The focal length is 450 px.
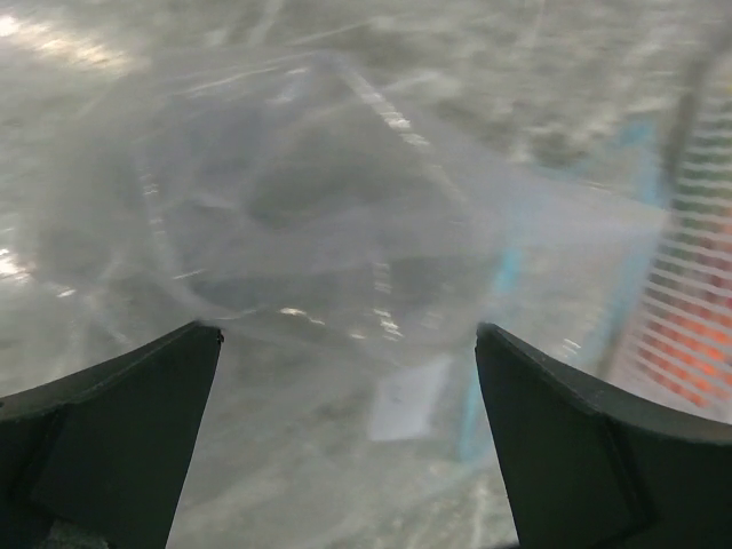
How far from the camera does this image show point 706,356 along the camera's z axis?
27.0 cm

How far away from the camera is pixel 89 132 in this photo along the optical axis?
0.518 feet

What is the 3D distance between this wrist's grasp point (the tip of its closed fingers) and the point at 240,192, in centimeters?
8.0

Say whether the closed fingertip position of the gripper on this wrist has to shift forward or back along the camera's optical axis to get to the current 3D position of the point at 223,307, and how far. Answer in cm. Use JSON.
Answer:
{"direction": "forward", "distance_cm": 5.0}

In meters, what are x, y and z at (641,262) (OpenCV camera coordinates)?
(0.204, -0.011, 0.328)

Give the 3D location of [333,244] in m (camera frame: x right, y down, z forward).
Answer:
(-0.015, -0.016, 0.215)

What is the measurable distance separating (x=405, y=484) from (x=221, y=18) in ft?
0.90

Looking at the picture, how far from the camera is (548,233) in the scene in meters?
0.28

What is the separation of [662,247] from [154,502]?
338 millimetres

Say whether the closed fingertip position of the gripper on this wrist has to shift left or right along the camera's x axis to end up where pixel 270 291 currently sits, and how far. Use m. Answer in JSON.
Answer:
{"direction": "left", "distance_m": 0.037}

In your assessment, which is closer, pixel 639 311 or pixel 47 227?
pixel 47 227

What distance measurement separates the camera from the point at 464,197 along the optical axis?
0.24m

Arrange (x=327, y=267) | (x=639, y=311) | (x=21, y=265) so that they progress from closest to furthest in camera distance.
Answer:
(x=21, y=265)
(x=327, y=267)
(x=639, y=311)

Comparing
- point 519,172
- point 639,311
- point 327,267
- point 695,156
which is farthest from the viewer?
point 639,311

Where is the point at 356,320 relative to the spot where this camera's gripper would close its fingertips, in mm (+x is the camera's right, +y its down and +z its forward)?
(2, 5, 85)

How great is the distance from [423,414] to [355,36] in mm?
212

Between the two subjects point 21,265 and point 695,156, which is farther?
point 695,156

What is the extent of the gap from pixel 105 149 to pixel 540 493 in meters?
0.17

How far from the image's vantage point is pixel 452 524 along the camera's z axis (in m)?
0.33

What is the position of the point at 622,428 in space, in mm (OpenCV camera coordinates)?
(40, 23, 68)

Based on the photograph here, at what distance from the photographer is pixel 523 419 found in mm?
106

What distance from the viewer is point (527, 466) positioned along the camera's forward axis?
0.10 m

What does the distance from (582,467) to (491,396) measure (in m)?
0.06

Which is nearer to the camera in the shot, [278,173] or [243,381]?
[278,173]

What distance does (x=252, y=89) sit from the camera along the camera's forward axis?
178 mm

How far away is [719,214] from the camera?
0.27m

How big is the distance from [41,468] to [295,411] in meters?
0.17
